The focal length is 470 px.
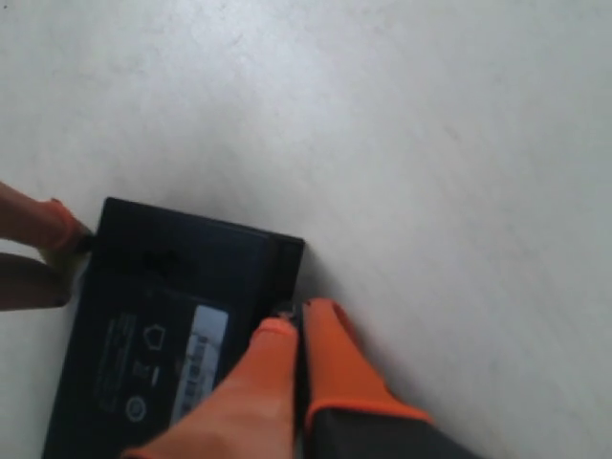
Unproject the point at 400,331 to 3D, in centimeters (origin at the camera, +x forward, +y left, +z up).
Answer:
(12.2, -2.4, -3.1)

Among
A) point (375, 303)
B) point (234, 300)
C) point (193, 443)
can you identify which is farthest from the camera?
point (375, 303)

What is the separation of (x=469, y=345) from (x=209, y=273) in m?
0.065

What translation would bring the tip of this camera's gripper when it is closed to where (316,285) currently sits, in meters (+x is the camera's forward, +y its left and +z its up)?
(0.009, -0.004, 0.012)

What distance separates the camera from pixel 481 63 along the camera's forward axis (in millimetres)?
122

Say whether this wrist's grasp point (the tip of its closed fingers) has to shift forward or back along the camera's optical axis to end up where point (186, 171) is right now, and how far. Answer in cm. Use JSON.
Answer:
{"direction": "forward", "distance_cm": 2.9}

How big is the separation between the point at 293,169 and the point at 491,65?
59 mm

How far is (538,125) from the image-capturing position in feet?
0.381

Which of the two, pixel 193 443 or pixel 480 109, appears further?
pixel 480 109

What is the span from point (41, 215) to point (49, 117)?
0.070 metres

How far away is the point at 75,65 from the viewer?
17.2cm

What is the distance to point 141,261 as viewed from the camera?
11.4 centimetres

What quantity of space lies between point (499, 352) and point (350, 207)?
2.02 inches

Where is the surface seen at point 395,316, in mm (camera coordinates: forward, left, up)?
(123, -23, -27)

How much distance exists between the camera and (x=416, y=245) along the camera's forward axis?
0.403ft

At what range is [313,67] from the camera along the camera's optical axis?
0.454ft

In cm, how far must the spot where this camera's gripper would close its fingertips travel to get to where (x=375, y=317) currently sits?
2.0

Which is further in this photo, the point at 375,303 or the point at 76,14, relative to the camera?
the point at 76,14

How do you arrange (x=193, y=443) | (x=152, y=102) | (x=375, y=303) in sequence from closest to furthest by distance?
(x=193, y=443), (x=375, y=303), (x=152, y=102)

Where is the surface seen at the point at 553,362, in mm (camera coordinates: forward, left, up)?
(109, -57, -35)

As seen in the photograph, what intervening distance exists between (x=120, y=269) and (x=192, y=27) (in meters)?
0.085

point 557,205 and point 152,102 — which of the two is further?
point 152,102

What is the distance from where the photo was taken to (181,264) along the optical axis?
109 millimetres

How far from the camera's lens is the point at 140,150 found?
0.156m

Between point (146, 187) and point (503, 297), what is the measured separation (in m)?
0.110

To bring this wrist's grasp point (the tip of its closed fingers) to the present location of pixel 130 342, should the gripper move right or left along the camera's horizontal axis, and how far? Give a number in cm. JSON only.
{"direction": "left", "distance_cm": 4.1}

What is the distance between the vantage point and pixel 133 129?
0.519 ft
